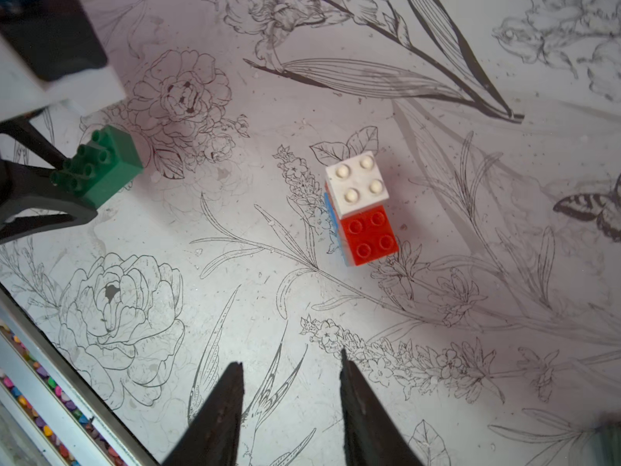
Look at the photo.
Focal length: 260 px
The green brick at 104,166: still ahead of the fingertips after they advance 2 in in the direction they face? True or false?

True.

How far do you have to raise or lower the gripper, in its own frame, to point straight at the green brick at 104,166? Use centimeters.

up 4

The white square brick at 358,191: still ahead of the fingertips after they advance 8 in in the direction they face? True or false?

False.

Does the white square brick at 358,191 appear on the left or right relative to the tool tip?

right

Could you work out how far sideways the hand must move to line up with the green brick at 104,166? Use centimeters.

left 13

